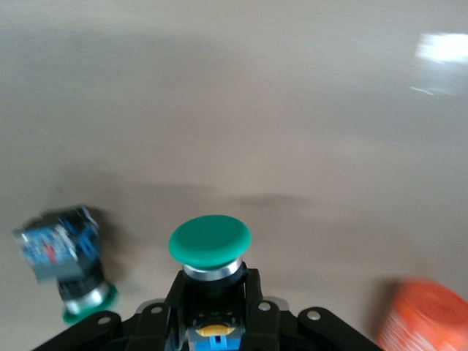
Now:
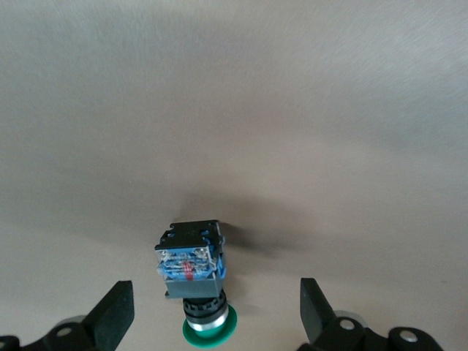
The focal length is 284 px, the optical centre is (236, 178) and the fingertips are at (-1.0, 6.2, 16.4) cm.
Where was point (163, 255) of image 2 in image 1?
[21, 239]
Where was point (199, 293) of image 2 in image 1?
[65, 273]
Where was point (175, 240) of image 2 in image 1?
[35, 224]
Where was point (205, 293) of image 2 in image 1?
[70, 273]
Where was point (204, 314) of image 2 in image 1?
[76, 294]
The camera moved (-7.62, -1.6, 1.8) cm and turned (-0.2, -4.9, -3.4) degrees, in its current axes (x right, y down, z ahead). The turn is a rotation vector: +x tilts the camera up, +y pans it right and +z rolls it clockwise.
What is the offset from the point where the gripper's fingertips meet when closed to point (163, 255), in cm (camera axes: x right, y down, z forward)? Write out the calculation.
Same point in image 1: (21, 239)
Lens distortion: small
Without the rotation = (21, 239) rotated by (0.2, 4.9, 3.4) degrees = (54, 223)
Parallax in x = 54 − 163 = -109 px
Pixels from centre = 54 − 236 = -182 px
Depth = (focal length × move right − pixels from centre × move ahead) / parallax = (284 × (-7.62) − (-182) × 1.8) / (-109) = (-2164.08 − (-327.6)) / (-109) = -1836.48 / (-109) = 16.8 cm
Right of the camera = (x − centre x) × depth / focal length = (163 − 236) × 16.8 / 284 = -4.3 cm
Down from the camera = (y − centre y) × depth / focal length = (255 − 178) × 16.8 / 284 = 4.6 cm
From the fingertips = (right, down, depth) − fingertips = (-4.3, 4.6, 16.8) − (-1.0, 6.2, 16.4) = (-3.3, -1.6, 0.4) cm
Between the fingers? maybe
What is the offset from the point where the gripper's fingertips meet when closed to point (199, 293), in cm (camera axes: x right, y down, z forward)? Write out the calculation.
Same point in image 1: (65, 273)
Lens distortion: small
Without the rotation = (65, 273) rotated by (0.2, 4.9, 3.4) degrees = (92, 258)
Parallax in x = 92 − 199 = -107 px
Pixels from centre = 92 − 236 = -144 px
Depth = (focal length × move right − pixels from centre × move ahead) / parallax = (284 × (-7.62) − (-144) × 1.8) / (-107) = (-2164.08 − (-259.2)) / (-107) = -1904.88 / (-107) = 17.8 cm
Right of the camera = (x − centre x) × depth / focal length = (199 − 236) × 17.8 / 284 = -2.3 cm
Down from the camera = (y − centre y) × depth / focal length = (293 − 178) × 17.8 / 284 = 7.2 cm
From the fingertips = (right, down, depth) − fingertips = (-2.3, 7.2, 17.8) − (-1.0, 6.2, 16.4) = (-1.3, 1.0, 1.4) cm
Between the fingers? maybe
